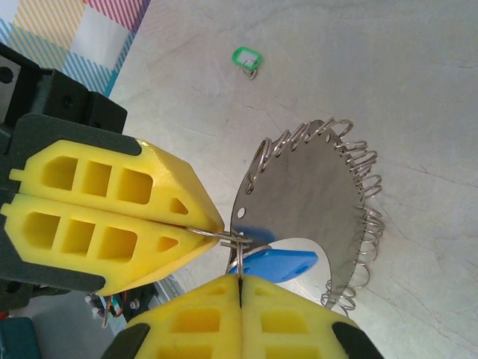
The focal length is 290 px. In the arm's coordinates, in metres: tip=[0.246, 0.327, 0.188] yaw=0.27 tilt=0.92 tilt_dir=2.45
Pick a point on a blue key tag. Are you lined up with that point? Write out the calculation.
Blue key tag: pixel (280, 262)
Spot straight below the gripper: (376, 269)
Offset right in the picture ≈ -0.009 m
Offset up in the picture ≈ 0.008 m
Picture right, in the arm's axes = (cos(yaw), sin(yaw)) = (cos(0.27), sin(0.27)) = (0.964, 0.267)
Picture up, in the arm's axes = (-sin(yaw), cos(yaw)) = (-0.267, 0.964)
Move = offset right × picture right + offset up × picture up = -0.009 × (0.964, 0.267) + 0.008 × (-0.267, 0.964) = (-0.011, 0.005) m
New position = tip + move = (0.246, 0.327) + (-0.011, 0.005) = (0.235, 0.332) m
Distance to move = √((-0.011)² + 0.005²) = 0.012 m
Lined up (within 0.02 m)? 0.012 < 0.02, so yes
